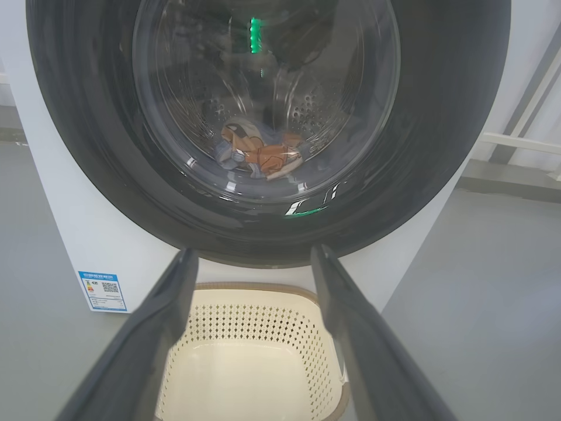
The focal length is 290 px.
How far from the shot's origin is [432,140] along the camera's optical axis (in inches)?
12.79

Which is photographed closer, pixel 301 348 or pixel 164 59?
pixel 164 59

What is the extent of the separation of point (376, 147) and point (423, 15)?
0.450 ft

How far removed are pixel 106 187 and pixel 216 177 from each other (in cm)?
14.7

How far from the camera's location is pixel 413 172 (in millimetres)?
346

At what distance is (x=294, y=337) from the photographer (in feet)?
1.627

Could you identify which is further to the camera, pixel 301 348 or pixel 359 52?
pixel 301 348

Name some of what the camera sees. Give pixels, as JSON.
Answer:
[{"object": "clothes", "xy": [263, 154]}]

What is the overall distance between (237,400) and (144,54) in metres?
0.494

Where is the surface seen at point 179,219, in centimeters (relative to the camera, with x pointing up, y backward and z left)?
(-1.3, -39.3, 14.2)

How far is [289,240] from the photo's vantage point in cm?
39.6

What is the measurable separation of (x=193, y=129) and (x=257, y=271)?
24.4cm

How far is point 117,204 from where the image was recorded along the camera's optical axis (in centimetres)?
37.8

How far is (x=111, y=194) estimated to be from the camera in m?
0.369

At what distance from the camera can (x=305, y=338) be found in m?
0.466

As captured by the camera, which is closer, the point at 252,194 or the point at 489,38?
the point at 489,38

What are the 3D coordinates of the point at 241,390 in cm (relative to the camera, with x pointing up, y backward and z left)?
(-28.4, -44.7, 6.1)

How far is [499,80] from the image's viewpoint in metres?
0.283
